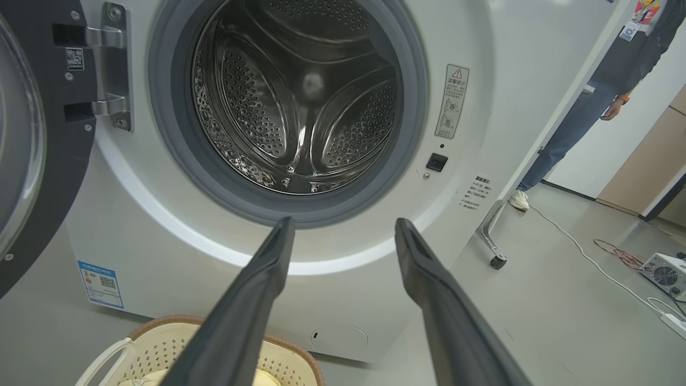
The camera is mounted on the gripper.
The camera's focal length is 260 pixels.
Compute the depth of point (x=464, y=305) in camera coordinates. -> Approximately 7.0 centimeters
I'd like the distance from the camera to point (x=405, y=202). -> Approximately 36.5 centimeters
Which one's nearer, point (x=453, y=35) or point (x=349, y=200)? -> Point (x=453, y=35)
